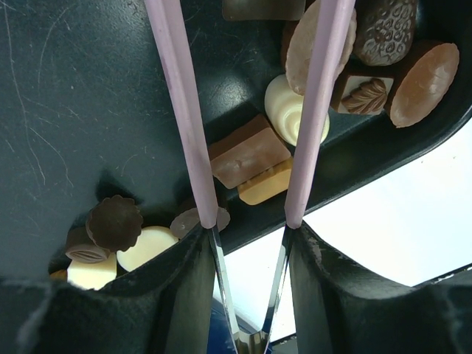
(1) From the viewpoint of someone looking back toward the camera, is the dark tray seen at <59, 138> on their left or right?
A. left
B. right
Solution: B.
(2) Between saying the dark tray seen at <59, 138> is on the photo's right and saying it is on the photo's left, which is accurate, the first or the second?
A. the second
B. the first
Solution: A.
